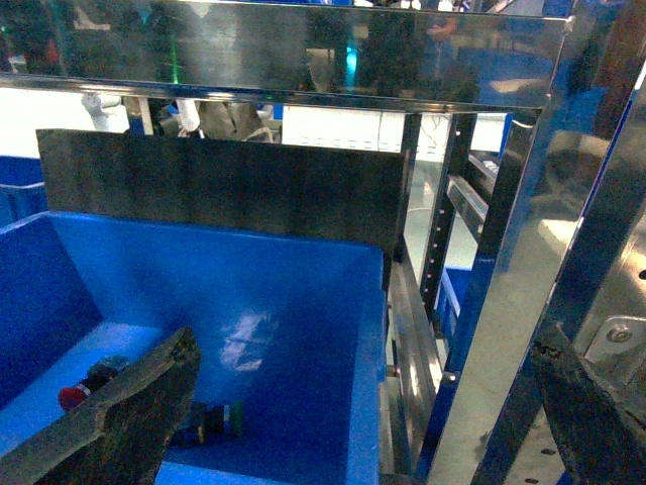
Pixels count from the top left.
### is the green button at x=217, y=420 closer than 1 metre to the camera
Yes.

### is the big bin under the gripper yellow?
No, the big bin is blue.

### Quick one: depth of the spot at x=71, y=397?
About 0.434 metres.

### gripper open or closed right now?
Open

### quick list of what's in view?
Blue bin, small dark parts with red and green ends, metal frame, dark panel, gripper fingers

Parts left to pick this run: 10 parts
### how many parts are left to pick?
10 parts

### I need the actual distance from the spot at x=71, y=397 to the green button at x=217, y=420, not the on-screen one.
About 0.164 metres.

